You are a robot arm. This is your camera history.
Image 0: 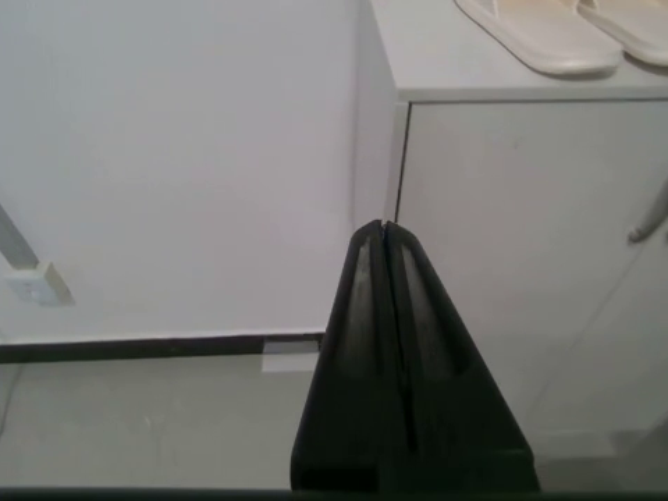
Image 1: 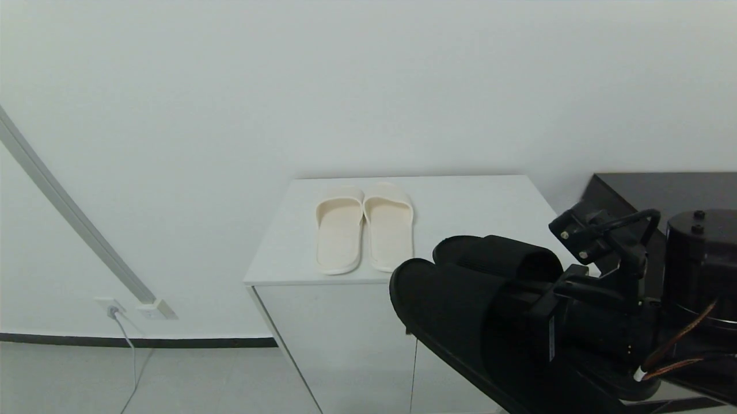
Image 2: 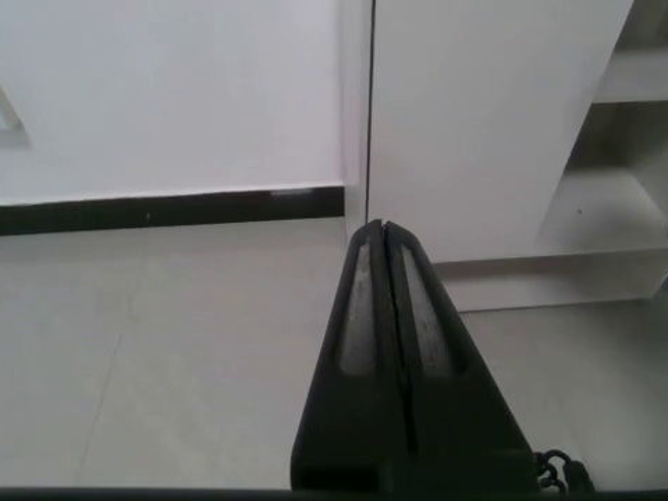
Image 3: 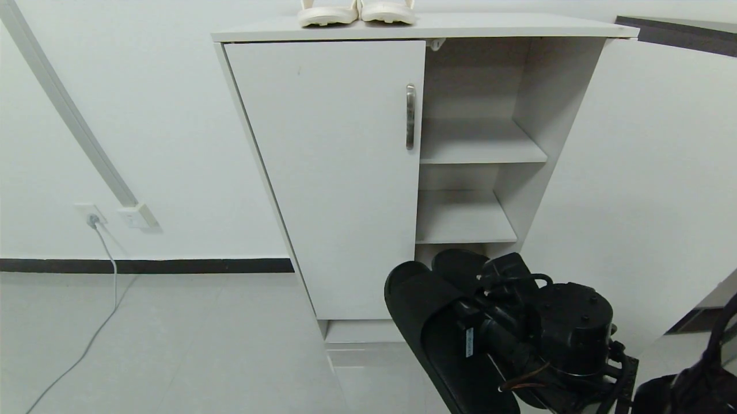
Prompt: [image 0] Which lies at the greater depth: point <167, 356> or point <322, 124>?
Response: point <167, 356>

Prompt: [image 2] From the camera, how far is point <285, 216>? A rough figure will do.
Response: 984 mm

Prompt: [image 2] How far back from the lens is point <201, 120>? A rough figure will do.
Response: 836 mm

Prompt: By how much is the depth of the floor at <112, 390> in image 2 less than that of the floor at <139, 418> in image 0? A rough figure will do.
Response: 270 mm

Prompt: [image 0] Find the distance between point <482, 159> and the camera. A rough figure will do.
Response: 377 mm

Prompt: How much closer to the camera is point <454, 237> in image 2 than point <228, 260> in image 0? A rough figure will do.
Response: 205 mm

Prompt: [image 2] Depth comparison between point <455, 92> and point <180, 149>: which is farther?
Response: point <180, 149>

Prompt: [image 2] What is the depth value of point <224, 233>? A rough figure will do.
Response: 968 mm

